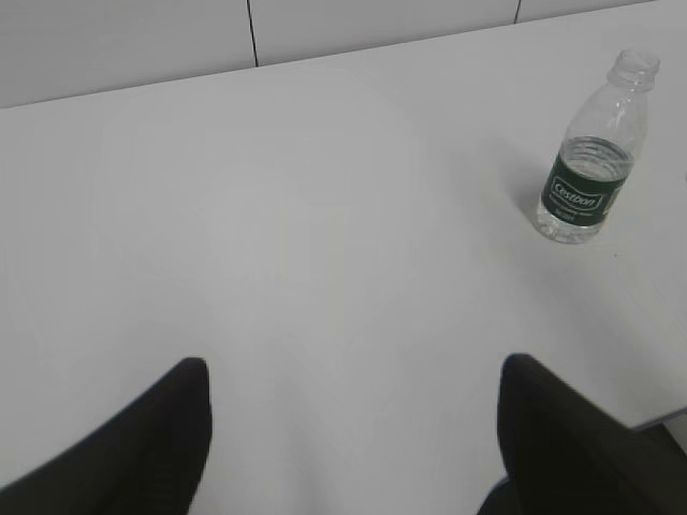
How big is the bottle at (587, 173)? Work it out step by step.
Actual span ≈ 16.7 cm
Edge pixels: (556, 241), (645, 51)
Span in pixels = √((645 − 556)² + (241 − 51)²) = 210 px
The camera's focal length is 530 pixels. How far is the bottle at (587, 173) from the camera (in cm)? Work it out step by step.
Distance = focal length × actual span ÷ span in pixels = 530 × 16.7 ÷ 210 = 42.1 cm
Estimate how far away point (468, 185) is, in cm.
53.9
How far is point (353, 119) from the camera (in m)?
0.62
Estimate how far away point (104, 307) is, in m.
0.45
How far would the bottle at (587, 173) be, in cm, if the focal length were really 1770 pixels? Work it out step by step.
Distance = focal length × actual span ÷ span in pixels = 1770 × 16.7 ÷ 210 = 140.8 cm
